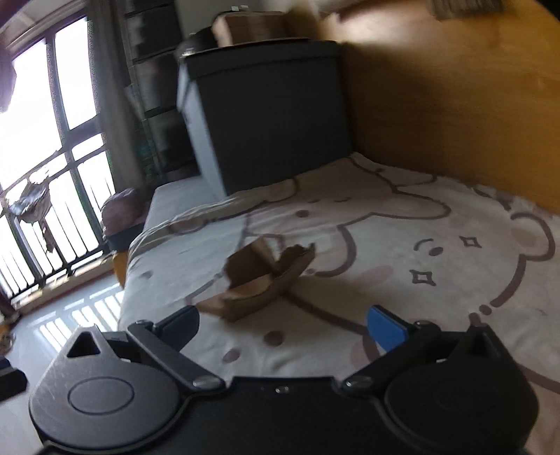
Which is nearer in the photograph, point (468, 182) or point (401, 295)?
point (401, 295)

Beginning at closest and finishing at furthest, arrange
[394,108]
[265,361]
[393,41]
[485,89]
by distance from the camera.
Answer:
[265,361], [485,89], [393,41], [394,108]

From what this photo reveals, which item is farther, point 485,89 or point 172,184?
point 172,184

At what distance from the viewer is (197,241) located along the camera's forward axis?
454 mm

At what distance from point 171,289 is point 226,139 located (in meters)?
0.334

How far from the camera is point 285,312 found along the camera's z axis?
0.860ft

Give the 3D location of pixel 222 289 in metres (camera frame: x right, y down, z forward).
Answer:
(-0.080, 0.056, 0.316)

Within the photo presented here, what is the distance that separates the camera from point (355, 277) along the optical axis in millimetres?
285

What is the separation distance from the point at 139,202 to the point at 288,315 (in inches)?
58.94

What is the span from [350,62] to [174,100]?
0.887 m

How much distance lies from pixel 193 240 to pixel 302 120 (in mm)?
360

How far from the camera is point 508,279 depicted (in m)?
0.205

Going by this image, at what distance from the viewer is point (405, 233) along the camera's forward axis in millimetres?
332

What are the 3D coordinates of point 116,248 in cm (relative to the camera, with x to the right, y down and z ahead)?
(-95.1, 2.3, 124.3)

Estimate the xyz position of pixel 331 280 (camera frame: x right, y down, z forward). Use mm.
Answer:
(51, 41, 289)

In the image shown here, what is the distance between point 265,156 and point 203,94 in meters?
0.195

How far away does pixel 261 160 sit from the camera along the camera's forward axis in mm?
554

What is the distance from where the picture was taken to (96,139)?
4.677 ft

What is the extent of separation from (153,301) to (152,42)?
1.266 metres

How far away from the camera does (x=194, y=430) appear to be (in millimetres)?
40

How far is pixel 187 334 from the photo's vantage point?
4.43 inches

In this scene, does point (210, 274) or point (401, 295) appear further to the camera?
point (210, 274)

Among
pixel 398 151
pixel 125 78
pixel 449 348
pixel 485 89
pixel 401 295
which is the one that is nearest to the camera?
pixel 449 348
